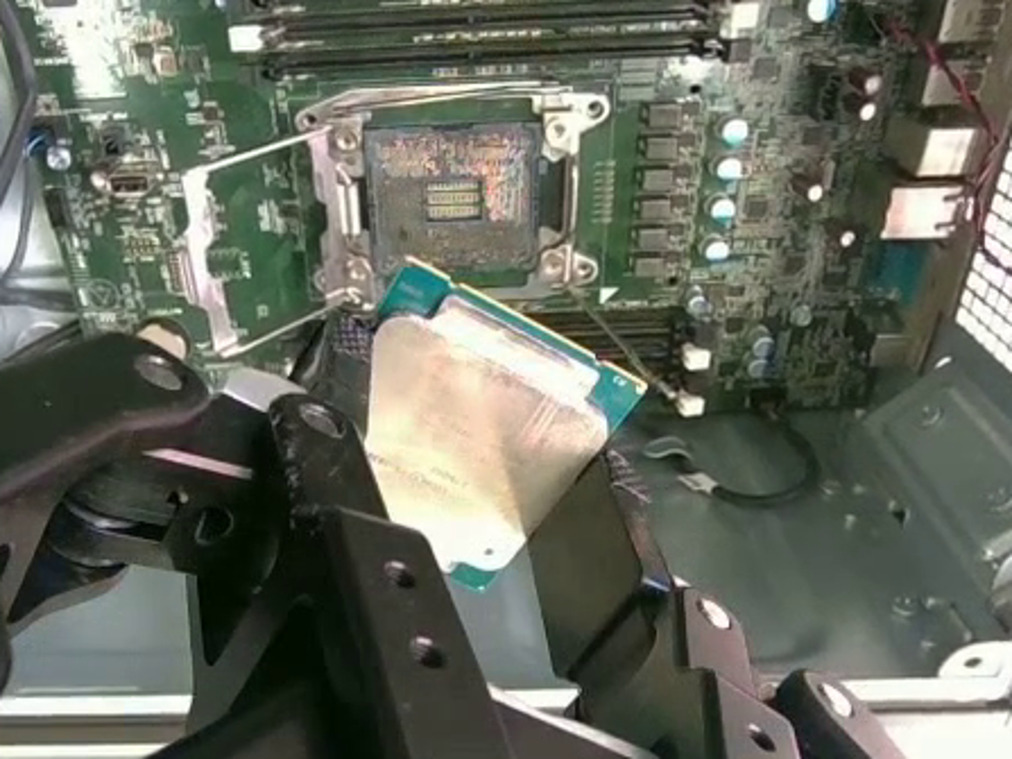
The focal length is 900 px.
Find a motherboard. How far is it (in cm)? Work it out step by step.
Location: (693, 150)
Endpoints: (44, 177), (963, 177)
Apparent size = 963 − 44 = 919 px
True size ≈ 30.2 cm
Depth = focal length × true size / apparent size = 900 × 30.2 / 919 = 29.6 cm
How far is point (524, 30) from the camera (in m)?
0.278
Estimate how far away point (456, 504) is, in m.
0.151
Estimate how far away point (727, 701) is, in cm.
9.4
